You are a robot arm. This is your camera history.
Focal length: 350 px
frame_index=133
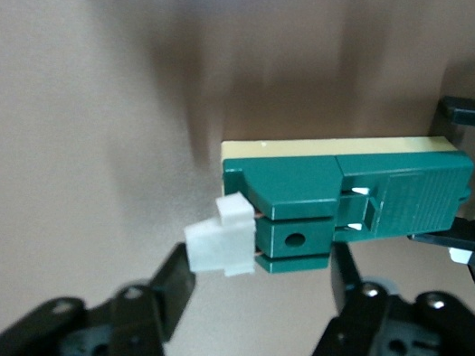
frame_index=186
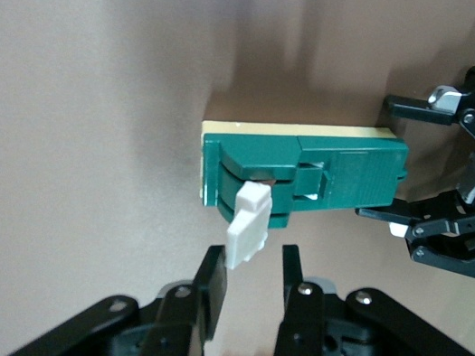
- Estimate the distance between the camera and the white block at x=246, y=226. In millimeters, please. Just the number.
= 148
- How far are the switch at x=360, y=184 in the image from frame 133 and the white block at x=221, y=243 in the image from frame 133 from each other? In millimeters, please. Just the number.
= 63
